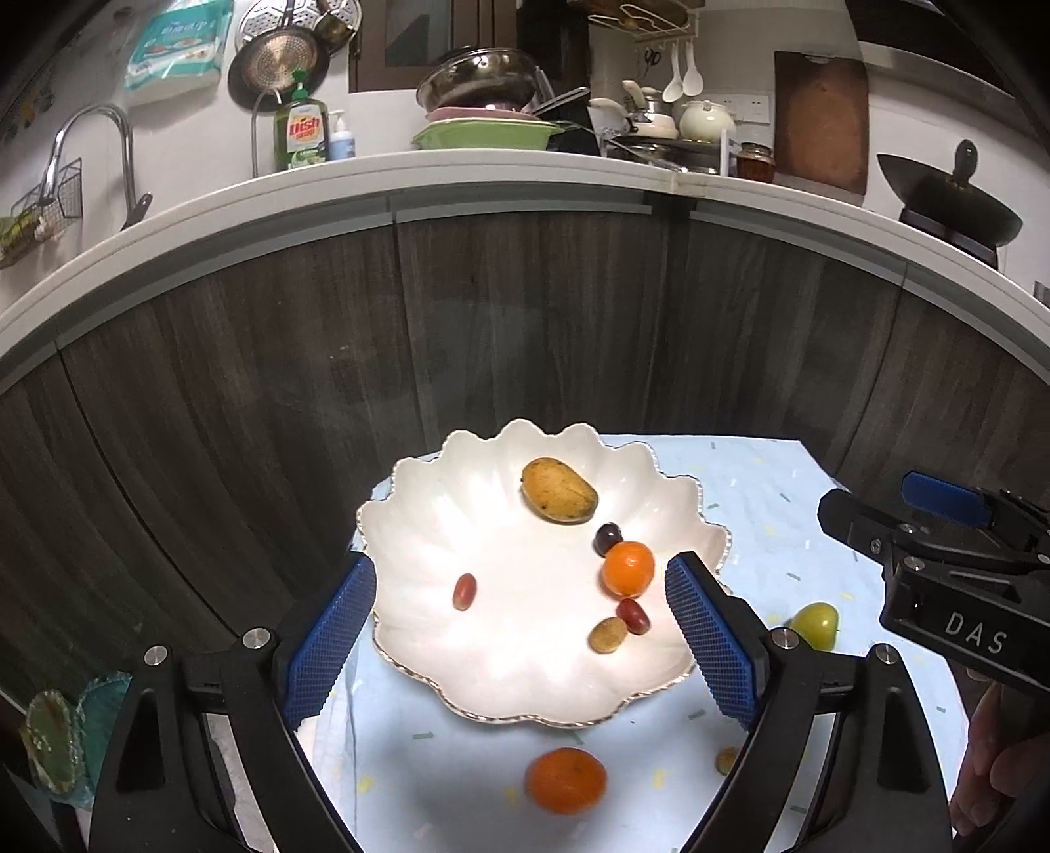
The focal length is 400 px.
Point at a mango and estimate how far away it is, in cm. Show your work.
Location: (558, 491)
Opposite edges: (524, 467), (588, 520)
Size in the image = sqrt((588 - 524)**2 + (520 - 467)**2) = 83 px
True size ~ 7.6 cm
Distance = focal length * true size / size in the image = 400 * 7.6 / 83 = 36.6 cm
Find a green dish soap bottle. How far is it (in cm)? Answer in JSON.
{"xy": [300, 134], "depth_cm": 50.8}
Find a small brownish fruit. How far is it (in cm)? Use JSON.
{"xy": [606, 635], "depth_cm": 25.6}
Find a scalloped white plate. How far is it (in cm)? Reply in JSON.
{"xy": [420, 518], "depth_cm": 34.0}
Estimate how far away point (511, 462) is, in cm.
39.1
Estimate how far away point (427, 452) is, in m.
0.525
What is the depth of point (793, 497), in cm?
38.8
